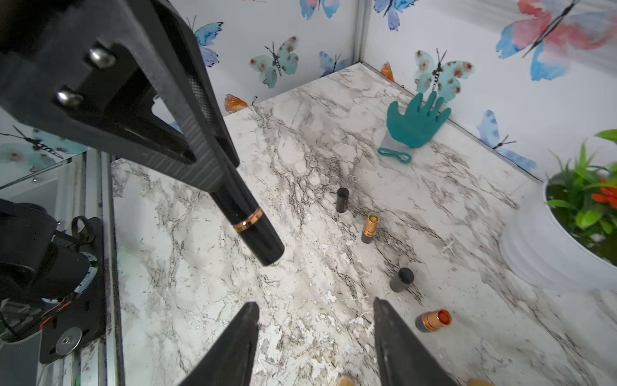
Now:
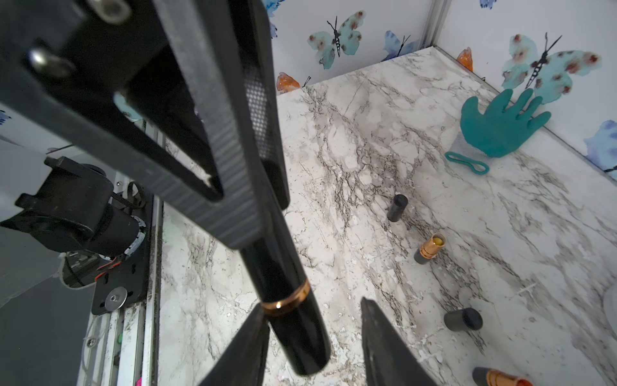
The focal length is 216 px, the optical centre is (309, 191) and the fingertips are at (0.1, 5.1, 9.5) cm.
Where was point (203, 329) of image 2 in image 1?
[172, 347]
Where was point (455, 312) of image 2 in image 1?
[395, 275]
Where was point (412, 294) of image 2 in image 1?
[363, 270]
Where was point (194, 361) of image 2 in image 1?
[165, 381]
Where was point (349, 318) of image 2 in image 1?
[312, 303]
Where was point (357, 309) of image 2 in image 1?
[318, 293]
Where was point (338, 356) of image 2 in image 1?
[306, 337]
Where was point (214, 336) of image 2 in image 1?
[184, 352]
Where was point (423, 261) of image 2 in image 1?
[368, 241]
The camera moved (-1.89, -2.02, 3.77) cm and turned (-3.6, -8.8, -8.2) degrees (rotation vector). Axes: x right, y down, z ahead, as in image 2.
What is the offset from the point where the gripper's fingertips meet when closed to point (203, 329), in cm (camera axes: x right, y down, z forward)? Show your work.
In image 1: (172, 347)
Lens distortion: small
With the camera's turn undone = (172, 347) rotated by (3.6, 8.8, 8.2) degrees = (202, 299)
Shift in y = 299 - 329 = -30 px
Pixels from centre = 299 - 191 = 108 px
Depth = (focal length * move down - pixels from centre * move ahead) / shift = (216 * (-2.02) - 108 * 3.77) / (-30) = (-436.32 - 407.16) / (-30) = -843.48 / (-30) = 28.1 cm
Right of the camera: about -13.9 cm
Down from the camera: about 16.7 cm
From the fingertips = (right, down, depth) - fingertips = (-13.9, 16.7, 28.1) - (0.1, 5.1, 9.5) = (-14.0, 11.6, 18.6) cm
Between the fingers? no
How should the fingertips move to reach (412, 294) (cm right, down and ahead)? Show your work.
In image 1: (363, 270)
Lens distortion: small
With the camera's turn undone = (363, 270) rotated by (3.6, 8.8, 8.2) degrees = (387, 268)
Shift in y = 268 - 294 = -26 px
Pixels from centre = 268 - 191 = 77 px
Depth = (focal length * move down - pixels from centre * move ahead) / shift = (216 * (-2.02) - 77 * 3.77) / (-26) = (-436.32 - 290.29) / (-26) = -726.61 / (-26) = 27.9 cm
Right of the camera: about 13.3 cm
Down from the camera: about 12.4 cm
From the fingertips = (right, down, depth) - fingertips = (13.3, 12.4, 27.9) - (0.1, 5.1, 9.5) = (13.2, 7.3, 18.4) cm
Between the fingers? no
